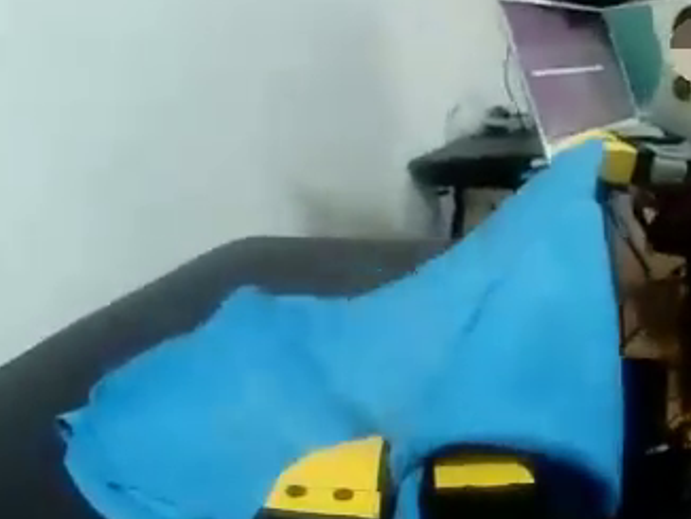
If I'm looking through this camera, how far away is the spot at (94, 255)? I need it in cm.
Close to 68.2 centimetres.
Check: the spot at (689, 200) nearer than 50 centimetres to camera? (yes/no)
Yes.
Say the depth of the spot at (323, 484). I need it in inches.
Looks like 3.4 inches.
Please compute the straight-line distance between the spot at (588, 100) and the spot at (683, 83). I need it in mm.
About 351 millimetres apart.
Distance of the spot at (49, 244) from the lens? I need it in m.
Approximately 0.612 metres.
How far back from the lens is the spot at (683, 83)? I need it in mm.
Estimated at 277 millimetres.
